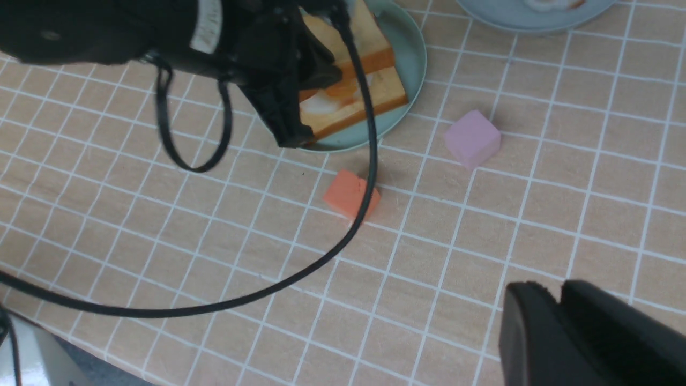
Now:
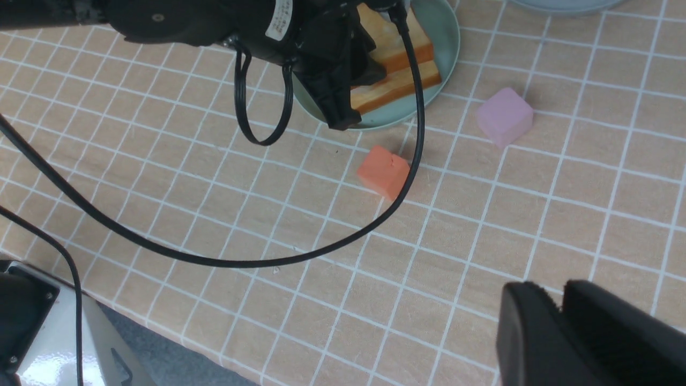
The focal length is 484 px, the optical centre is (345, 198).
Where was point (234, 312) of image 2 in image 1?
[197, 345]
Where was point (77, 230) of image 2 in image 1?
[30, 258]
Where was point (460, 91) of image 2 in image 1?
[427, 111]
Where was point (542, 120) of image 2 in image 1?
[510, 142]
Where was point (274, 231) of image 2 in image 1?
[239, 258]
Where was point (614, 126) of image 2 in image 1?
[582, 148]
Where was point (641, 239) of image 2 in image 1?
[610, 264]
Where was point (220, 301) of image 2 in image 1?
[182, 333]
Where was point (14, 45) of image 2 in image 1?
out of view
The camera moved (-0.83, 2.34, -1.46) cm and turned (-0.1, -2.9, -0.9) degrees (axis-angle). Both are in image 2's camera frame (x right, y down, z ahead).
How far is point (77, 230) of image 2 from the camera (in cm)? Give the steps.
Same point in image 1: (30, 258)
Lens distortion: small
Corrected for the turn = (30, 258) rotated by (0.1, 2.9, 0.9) degrees = (63, 251)
Disparity in y = 251 - 230 = 21 px
Pixels from centre = 251 - 198 = 53 px
Depth = (focal length * move down - pixels from centre * move ahead) / disparity = (484 * 2.34 - 53 * (-1.46)) / 21 = (1132.56 - (-77.38)) / 21 = 1209.94 / 21 = 57.6 cm
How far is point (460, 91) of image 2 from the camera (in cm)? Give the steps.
Same point in image 1: (427, 111)
Lens distortion: small
Corrected for the turn = (427, 111) rotated by (0.1, 2.9, 0.9) degrees = (454, 111)
Disparity in y = 111 - 91 = 20 px
Pixels from centre = 111 - 198 = -87 px
Depth = (focal length * move down - pixels from centre * move ahead) / disparity = (484 * 2.34 - (-87) * (-1.46)) / 20 = (1132.56 - 127.02) / 20 = 1005.54 / 20 = 50.3 cm
